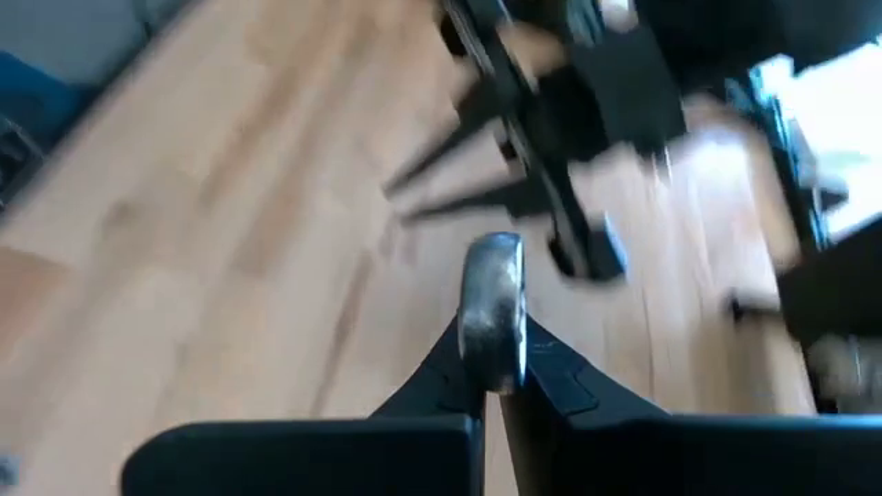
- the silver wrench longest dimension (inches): 1
